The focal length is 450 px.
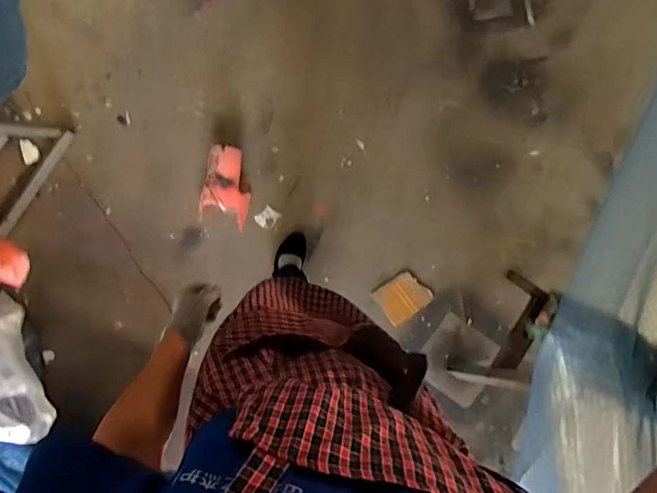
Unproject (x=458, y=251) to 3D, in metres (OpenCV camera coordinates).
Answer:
(0.403, 0.014, 1.527)

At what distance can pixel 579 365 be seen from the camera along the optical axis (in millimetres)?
788

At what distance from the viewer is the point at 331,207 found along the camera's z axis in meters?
1.467

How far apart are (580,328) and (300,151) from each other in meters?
0.916

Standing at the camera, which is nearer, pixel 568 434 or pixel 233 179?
pixel 568 434

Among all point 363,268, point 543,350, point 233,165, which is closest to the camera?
point 543,350

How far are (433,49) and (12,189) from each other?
4.803ft

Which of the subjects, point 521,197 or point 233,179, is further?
point 521,197

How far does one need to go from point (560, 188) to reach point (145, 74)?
1375 millimetres

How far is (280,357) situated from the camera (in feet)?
1.816

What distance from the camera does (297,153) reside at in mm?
1430

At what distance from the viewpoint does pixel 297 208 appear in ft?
4.725

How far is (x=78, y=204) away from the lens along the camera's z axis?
135.2 cm

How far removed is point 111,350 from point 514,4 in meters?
1.718

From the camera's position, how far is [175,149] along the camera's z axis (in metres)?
1.378

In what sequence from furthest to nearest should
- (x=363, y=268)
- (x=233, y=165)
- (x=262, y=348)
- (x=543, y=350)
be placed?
(x=363, y=268), (x=233, y=165), (x=543, y=350), (x=262, y=348)

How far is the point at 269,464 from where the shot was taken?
0.870 ft

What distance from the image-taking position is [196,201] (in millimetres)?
1394

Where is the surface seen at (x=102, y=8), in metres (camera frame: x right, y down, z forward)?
(-0.742, -0.783, 1.353)

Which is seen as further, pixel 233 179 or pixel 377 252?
pixel 377 252

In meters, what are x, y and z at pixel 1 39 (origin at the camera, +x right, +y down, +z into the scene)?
(-1.099, -0.696, 1.333)

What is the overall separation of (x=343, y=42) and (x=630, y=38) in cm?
85.1

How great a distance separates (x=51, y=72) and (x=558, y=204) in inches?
66.17
